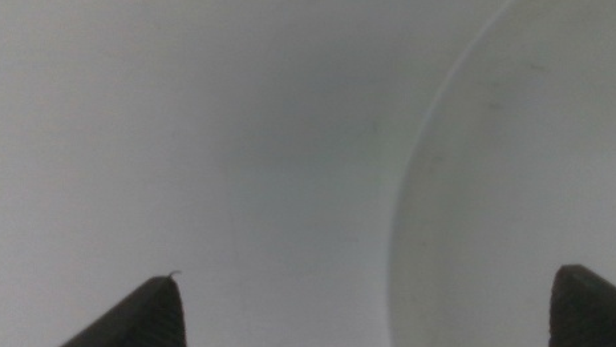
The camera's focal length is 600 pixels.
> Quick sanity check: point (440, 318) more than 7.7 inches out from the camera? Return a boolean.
false
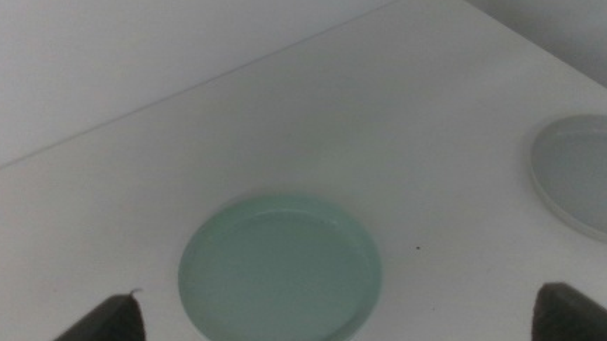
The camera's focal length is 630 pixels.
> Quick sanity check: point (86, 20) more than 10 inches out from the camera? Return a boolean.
true
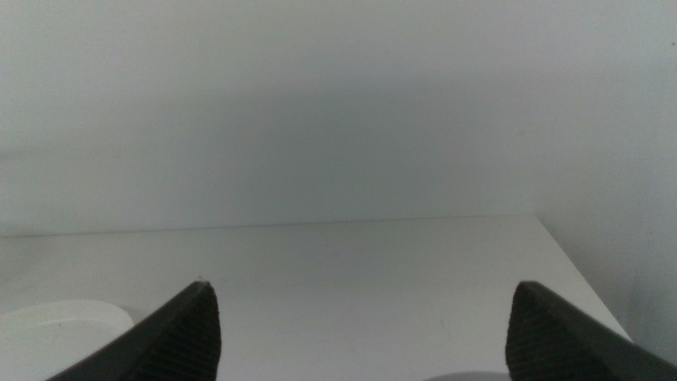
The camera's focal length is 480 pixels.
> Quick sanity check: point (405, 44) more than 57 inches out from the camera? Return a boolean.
false
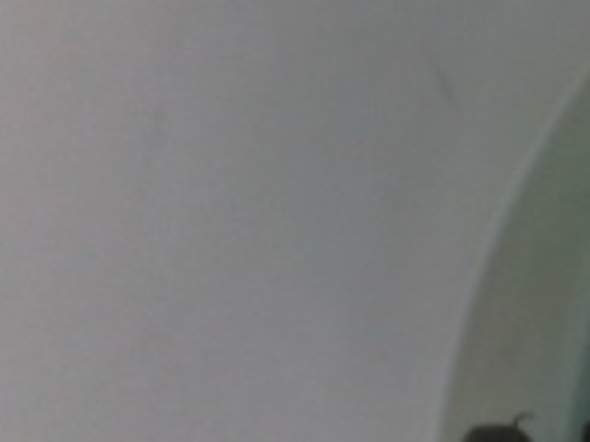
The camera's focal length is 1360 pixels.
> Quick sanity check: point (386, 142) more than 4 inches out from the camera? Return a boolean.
true
